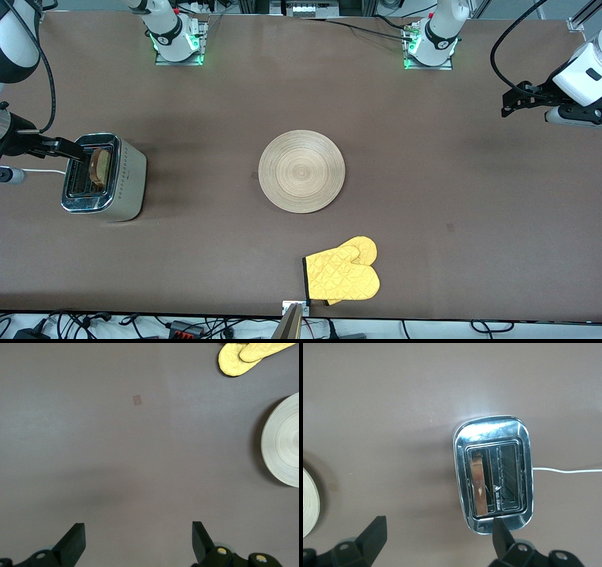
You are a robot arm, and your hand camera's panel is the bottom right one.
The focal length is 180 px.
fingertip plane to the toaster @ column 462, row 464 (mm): 205
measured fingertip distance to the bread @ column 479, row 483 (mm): 167
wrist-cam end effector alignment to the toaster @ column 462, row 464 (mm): 30 to the right, then 18 up
